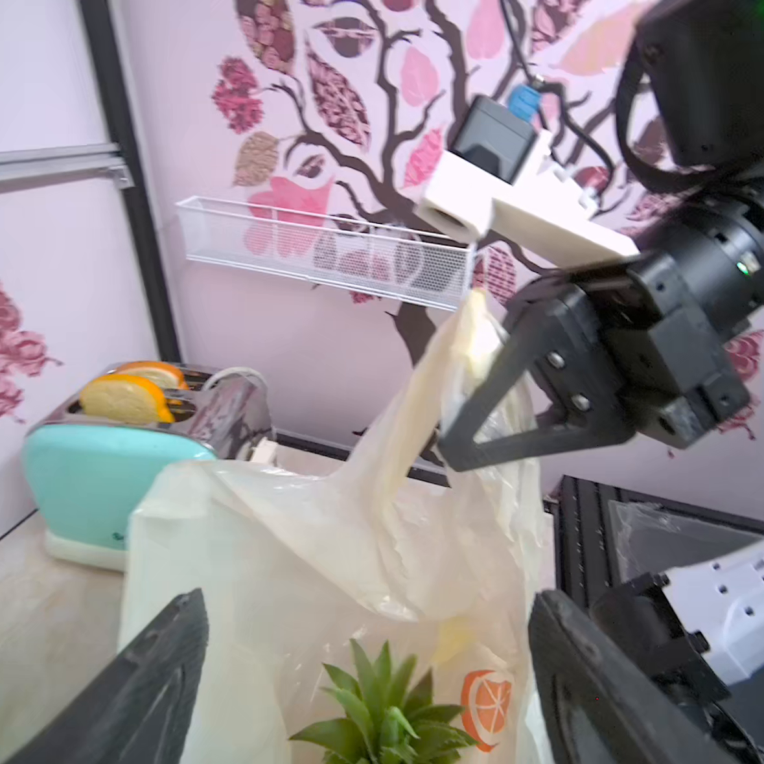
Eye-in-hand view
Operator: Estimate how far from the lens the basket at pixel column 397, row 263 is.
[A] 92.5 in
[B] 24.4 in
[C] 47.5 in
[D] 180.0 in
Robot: [B]
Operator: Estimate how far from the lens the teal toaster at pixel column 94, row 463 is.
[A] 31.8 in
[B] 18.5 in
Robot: [B]
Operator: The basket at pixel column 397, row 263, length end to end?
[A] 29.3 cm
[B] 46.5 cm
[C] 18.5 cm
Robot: [B]
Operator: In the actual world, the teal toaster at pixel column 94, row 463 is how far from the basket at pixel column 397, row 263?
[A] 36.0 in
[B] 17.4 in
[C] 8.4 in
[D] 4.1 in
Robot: [B]
